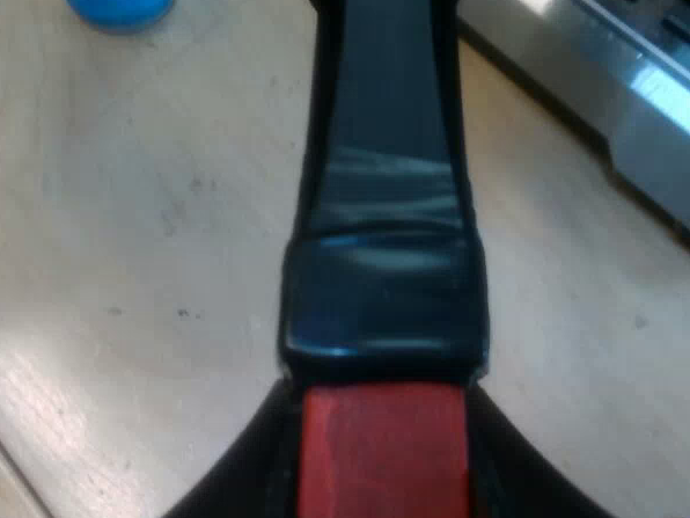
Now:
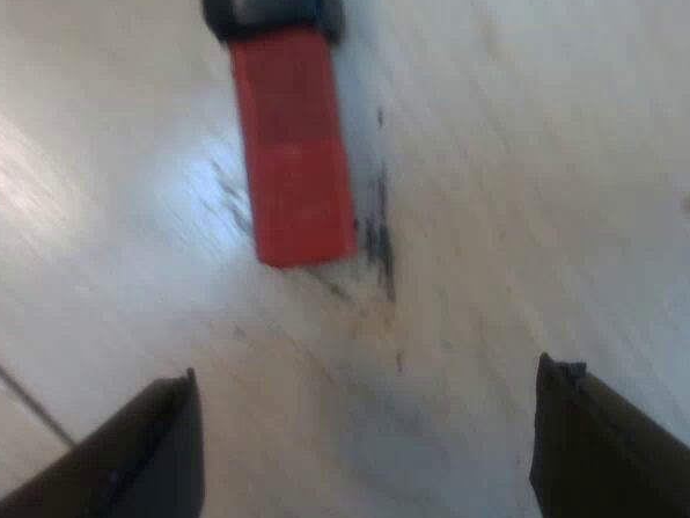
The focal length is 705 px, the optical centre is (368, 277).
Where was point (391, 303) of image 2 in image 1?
out of view
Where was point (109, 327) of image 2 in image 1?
out of view
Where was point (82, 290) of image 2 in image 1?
out of view
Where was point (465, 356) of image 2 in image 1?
out of view
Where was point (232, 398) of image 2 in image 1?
out of view
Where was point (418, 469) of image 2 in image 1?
out of view
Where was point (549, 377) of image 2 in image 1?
on the gripper
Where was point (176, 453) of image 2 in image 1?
on the gripper
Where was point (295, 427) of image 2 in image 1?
out of view
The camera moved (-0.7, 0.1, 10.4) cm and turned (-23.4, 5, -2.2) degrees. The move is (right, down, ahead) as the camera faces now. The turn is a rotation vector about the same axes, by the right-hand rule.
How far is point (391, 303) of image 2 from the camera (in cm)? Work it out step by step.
Match in image 1: out of view, so can't triangulate
Depth by eye ≈ 19.0 cm
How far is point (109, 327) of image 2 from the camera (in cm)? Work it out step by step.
Match in image 1: out of view, so can't triangulate
Depth by eye ≈ 18.3 cm
